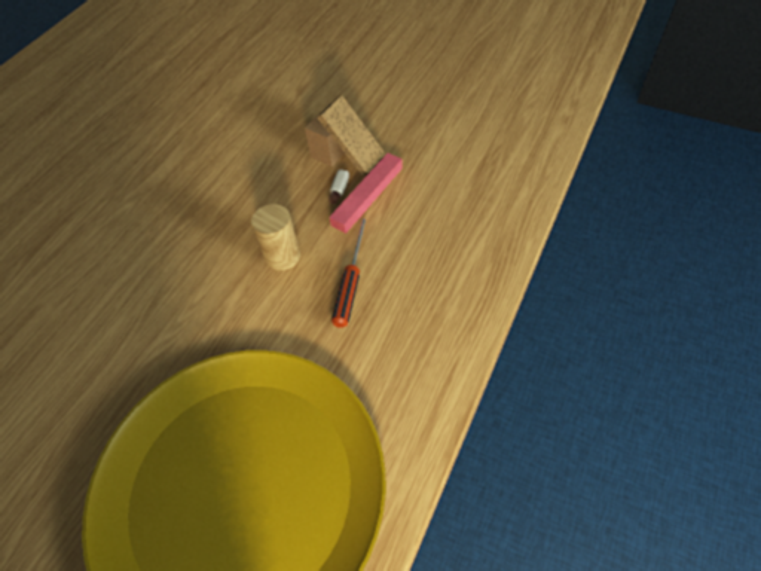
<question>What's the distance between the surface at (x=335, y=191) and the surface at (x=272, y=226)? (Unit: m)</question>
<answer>0.129</answer>
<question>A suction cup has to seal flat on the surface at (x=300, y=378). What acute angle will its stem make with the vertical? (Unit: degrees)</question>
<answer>25</answer>
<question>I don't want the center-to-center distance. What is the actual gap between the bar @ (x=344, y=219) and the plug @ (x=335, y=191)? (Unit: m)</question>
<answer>0.013</answer>
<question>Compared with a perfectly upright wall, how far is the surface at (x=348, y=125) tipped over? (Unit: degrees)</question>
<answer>42</answer>
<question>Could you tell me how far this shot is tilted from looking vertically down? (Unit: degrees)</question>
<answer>34</answer>
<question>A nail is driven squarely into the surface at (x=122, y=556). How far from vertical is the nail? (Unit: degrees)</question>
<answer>22</answer>
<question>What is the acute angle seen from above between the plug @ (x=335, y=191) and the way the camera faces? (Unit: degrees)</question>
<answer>18</answer>
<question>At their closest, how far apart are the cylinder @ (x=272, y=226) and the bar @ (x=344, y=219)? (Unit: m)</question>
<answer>0.049</answer>
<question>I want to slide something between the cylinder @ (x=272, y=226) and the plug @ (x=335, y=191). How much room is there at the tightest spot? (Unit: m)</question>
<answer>0.073</answer>
